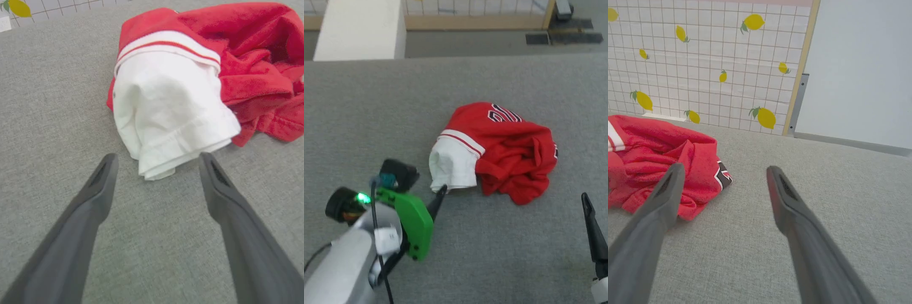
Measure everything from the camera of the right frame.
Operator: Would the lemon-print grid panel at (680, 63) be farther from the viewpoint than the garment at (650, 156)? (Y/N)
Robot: Y
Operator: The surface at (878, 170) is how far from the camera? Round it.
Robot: 38 centimetres
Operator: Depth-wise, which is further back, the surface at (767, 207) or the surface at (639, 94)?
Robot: the surface at (639, 94)
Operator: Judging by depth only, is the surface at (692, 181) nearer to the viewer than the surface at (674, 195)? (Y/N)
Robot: N
